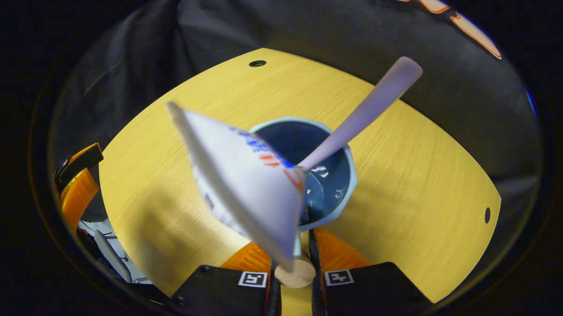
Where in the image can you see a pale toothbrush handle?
[372, 108]

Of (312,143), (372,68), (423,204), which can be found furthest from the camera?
(372,68)

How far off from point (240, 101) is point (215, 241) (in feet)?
1.030

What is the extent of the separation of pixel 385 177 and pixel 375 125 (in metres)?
0.125

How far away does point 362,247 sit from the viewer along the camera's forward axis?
17.2cm

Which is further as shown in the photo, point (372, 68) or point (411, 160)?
point (372, 68)

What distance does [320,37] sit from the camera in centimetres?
32.7

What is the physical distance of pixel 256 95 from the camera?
346mm

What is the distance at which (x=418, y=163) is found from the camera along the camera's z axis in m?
0.223

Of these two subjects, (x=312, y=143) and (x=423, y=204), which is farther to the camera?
(x=423, y=204)

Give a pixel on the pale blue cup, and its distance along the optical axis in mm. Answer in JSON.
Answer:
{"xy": [349, 184], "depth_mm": 77}

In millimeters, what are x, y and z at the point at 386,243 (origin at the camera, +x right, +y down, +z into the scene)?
(147, 141, 166)

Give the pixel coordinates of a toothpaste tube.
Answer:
(244,184)

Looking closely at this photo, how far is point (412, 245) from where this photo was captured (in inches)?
5.96

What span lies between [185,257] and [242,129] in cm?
28.0

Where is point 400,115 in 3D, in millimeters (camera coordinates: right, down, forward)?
(269, -111, 288)

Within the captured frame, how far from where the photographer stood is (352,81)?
1.196 ft

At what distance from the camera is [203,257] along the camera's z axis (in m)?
0.181

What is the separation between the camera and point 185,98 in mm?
373

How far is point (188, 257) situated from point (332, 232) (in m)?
0.229
